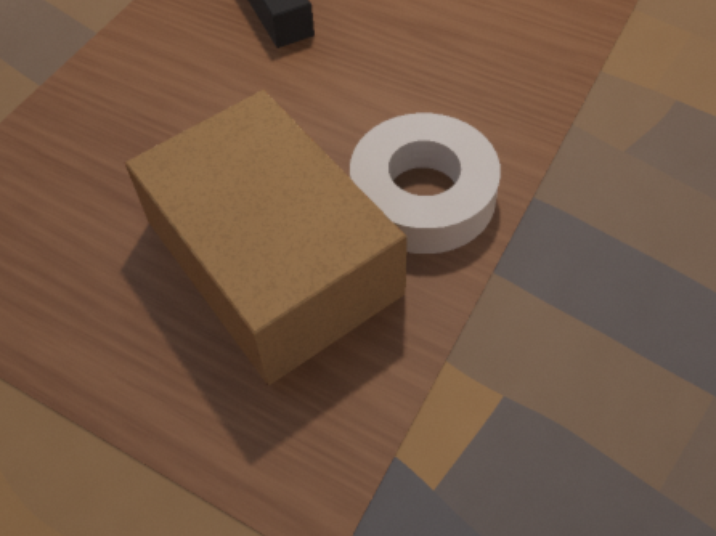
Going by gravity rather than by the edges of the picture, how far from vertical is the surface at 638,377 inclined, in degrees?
90 degrees
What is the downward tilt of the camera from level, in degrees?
57 degrees
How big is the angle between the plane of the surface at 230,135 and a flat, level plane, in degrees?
0 degrees
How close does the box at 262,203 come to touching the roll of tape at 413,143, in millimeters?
7mm
